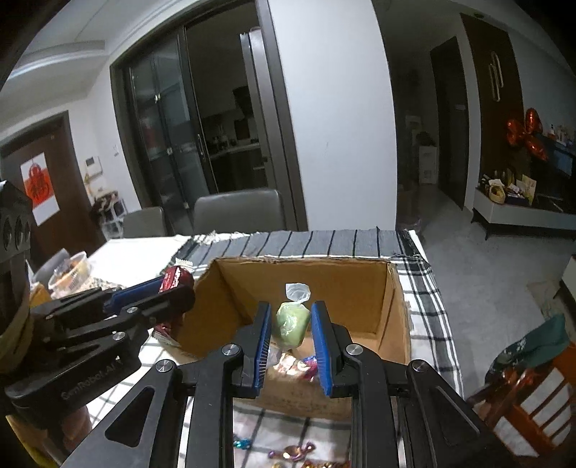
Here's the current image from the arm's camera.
<question>How far is pixel 377,194 from where the picture was taken?
1. 128.1cm
2. 31.8cm
3. 15.8cm
4. 63.8cm</question>
<answer>1.</answer>
<question>Distance of pixel 462,140 from the lens?
1. 179.1cm
2. 120.7cm</question>
<answer>1.</answer>
<question>How far does the camera sit from pixel 329,106?
1. 52.7cm
2. 104.6cm</question>
<answer>2.</answer>
<question>Estimate the distance from the camera to pixel 133,318.
1. 12.9cm
2. 18.7cm
3. 27.1cm
4. 8.9cm</question>
<answer>4.</answer>
<question>Give me the range from the camera to pixel 463,193.
1. 291.2cm
2. 200.5cm</question>
<answer>2.</answer>
